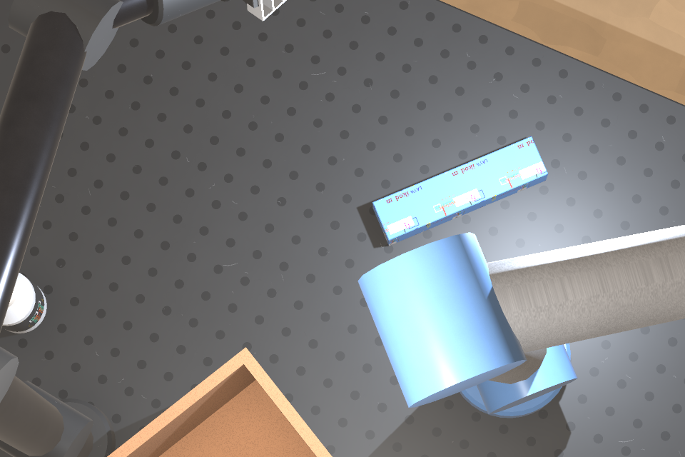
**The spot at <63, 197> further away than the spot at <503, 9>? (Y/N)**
N

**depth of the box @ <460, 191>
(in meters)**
Maybe 2.13 m.

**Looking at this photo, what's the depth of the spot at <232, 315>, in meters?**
Looks like 2.15 m.

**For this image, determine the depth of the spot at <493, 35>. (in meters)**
2.19 m.

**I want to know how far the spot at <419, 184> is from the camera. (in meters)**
That's 2.13 m.

